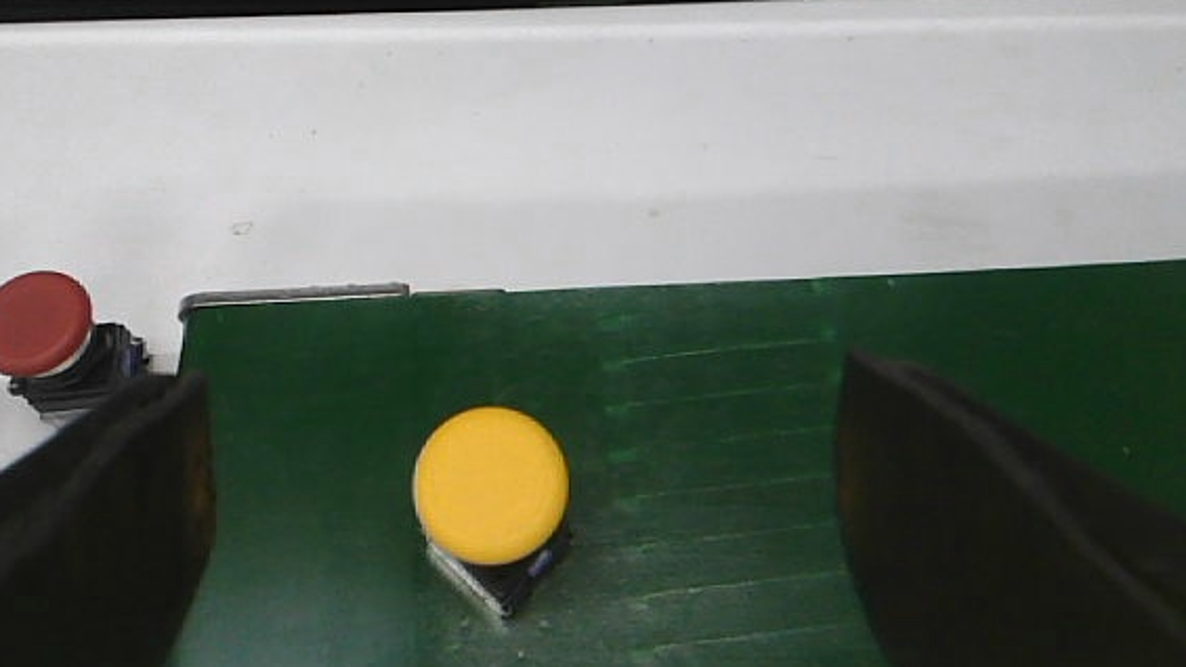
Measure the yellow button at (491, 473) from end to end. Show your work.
Physical size ≈ 4.0 cm
Edge pixels: (491, 407), (491, 563)
Size in the image = 563 − 407 = 156 px
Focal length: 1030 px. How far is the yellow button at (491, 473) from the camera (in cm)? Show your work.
Depth = focal length × physical size ÷ size in the image = 1030 × 4.0 ÷ 156 = 26.4 cm
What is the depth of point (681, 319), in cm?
34.7
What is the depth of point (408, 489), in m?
0.321
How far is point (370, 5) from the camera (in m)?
0.509
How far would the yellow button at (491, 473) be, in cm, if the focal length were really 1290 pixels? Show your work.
Depth = focal length × physical size ÷ size in the image = 1290 × 4.0 ÷ 156 = 33.1 cm
